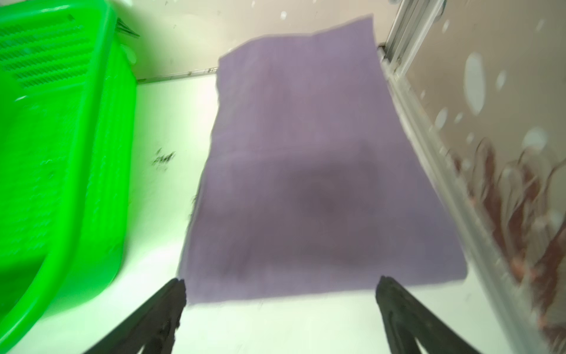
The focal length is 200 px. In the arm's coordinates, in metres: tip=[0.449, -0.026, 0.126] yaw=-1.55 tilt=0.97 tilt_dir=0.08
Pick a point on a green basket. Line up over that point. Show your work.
Green basket: pixel (61, 154)
Going straight down, the gripper lands at: (290, 291)
Gap right in the picture ≈ -0.311 m
Gap up in the picture ≈ 0.148 m
Picture right, in the arm's axes = (cos(yaw), sin(yaw)) = (cos(-1.55), sin(-1.55)) = (0.021, -1.000)
Picture up, in the arm's axes = (-sin(yaw), cos(yaw)) = (1.000, 0.021)
Move = gap right × picture right + gap up × picture up = -0.311 × (0.021, -1.000) + 0.148 × (1.000, 0.021) = (0.141, 0.314) m
Goal = tip + move = (0.449, -0.026) + (0.141, 0.314) = (0.590, 0.288) m
Length of the move = √(0.141² + 0.314²) = 0.344 m
Lined up before moving (within 0.02 m)? 0.344 ≥ 0.02, so no
